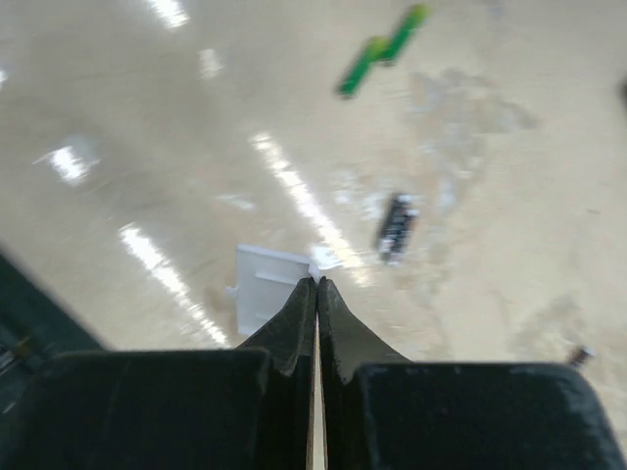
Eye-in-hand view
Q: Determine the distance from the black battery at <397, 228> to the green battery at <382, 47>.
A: about 0.118 m
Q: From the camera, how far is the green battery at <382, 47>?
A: about 0.246 m
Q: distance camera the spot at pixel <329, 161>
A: about 0.255 m
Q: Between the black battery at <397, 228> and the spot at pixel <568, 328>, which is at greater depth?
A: the spot at pixel <568, 328>
